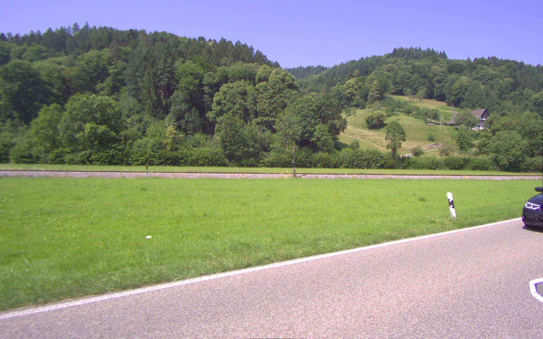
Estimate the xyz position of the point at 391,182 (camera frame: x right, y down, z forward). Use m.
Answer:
(14.11, 1.20, 33.40)

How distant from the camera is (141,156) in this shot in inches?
2657

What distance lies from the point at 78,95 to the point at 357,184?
230 feet

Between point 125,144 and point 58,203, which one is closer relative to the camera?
point 58,203

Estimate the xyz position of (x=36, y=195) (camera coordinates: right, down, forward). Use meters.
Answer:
(-13.79, 1.37, 16.21)

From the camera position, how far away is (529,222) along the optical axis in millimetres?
8336

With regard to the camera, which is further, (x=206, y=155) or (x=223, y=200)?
(x=206, y=155)

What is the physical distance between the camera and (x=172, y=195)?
1748 cm

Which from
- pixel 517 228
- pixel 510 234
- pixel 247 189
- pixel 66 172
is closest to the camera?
pixel 510 234

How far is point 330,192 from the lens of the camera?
21421 millimetres

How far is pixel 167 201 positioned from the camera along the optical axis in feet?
49.3

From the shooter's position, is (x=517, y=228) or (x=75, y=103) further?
(x=75, y=103)

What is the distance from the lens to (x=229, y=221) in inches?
416

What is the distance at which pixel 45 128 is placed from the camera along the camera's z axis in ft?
223

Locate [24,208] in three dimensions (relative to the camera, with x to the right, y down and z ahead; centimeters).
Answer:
(-1040, 149, 1161)

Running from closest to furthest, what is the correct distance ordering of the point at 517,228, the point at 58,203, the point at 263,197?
the point at 517,228
the point at 58,203
the point at 263,197

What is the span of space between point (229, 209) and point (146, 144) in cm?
6516

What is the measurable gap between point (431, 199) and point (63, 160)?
262 feet

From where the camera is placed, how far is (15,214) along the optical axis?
419 inches

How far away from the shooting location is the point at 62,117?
218ft

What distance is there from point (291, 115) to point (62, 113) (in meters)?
56.8

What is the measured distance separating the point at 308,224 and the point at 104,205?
10.3 m

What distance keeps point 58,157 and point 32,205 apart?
68593mm
